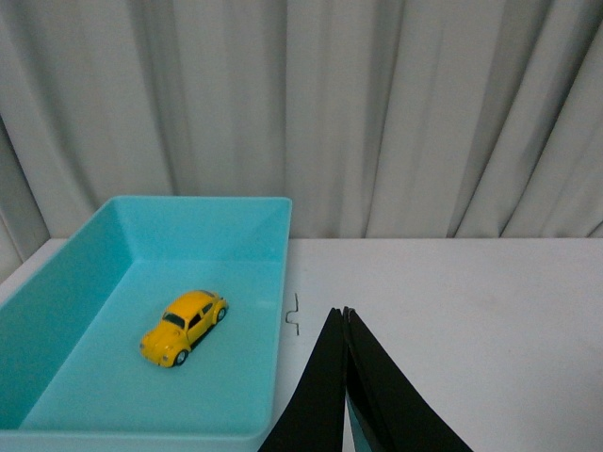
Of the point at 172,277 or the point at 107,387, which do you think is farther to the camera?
the point at 172,277

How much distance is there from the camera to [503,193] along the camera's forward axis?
56.3 cm

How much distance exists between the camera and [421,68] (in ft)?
1.462

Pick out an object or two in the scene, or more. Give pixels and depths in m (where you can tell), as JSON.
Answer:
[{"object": "turquoise bin", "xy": [268, 273]}, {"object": "yellow beetle toy", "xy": [184, 326], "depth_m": 0.387}]

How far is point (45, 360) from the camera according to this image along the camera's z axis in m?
0.370

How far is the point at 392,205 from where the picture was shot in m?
0.567

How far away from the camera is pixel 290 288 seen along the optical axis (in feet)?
1.641

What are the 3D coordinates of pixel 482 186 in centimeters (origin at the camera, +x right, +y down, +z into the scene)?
(26.7, -6.6, 55.1)

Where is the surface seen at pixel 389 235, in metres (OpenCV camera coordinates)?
(0.143, 0.007, 0.607)

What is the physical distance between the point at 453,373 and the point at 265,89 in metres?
0.396

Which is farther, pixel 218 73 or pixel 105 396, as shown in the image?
pixel 218 73

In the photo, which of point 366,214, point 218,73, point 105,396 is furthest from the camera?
point 366,214

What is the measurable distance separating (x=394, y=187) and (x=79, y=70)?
0.439 meters

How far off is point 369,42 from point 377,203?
0.727 feet

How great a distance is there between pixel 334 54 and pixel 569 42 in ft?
0.919

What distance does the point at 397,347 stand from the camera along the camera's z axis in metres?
0.425

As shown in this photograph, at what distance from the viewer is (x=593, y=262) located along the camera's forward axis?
0.565 meters

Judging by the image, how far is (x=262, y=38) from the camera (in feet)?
1.441
